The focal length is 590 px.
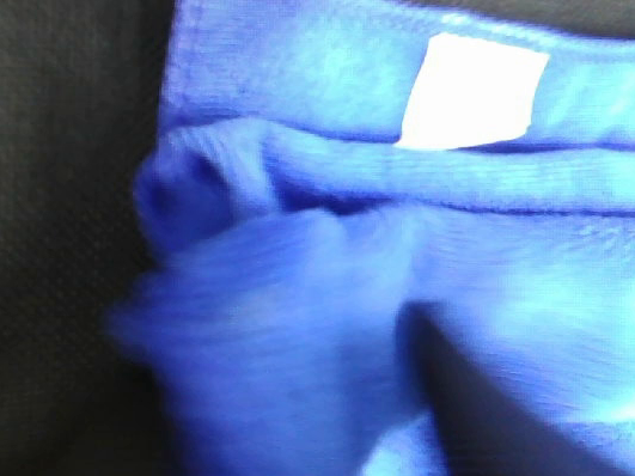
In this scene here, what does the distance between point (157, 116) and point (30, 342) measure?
0.05 metres

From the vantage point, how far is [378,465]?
88 mm

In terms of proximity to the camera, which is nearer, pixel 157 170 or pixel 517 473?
pixel 517 473

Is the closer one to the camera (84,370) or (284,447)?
(284,447)

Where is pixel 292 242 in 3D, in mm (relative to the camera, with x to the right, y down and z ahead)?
(-4, 1, 89)

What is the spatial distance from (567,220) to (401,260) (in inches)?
1.93

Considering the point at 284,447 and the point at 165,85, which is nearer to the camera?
the point at 284,447

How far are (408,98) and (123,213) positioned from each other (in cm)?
5.9

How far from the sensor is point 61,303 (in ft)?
0.36

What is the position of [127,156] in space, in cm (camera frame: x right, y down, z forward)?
(-3.5, -1.5, 10.7)

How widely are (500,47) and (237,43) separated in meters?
0.06

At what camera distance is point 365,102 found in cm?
11.2

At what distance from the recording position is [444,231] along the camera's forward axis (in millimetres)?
119

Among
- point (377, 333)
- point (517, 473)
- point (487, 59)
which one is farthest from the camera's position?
point (487, 59)

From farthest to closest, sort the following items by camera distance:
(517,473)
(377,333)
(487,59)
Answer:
(487,59), (377,333), (517,473)

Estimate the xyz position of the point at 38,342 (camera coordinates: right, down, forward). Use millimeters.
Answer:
(-51, 19, 109)

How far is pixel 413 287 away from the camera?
11.1cm

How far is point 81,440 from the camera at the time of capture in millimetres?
74

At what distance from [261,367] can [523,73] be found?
0.09 meters

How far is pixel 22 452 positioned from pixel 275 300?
65mm

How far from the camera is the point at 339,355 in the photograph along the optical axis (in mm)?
87

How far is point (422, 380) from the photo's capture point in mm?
91

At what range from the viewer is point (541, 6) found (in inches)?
5.29
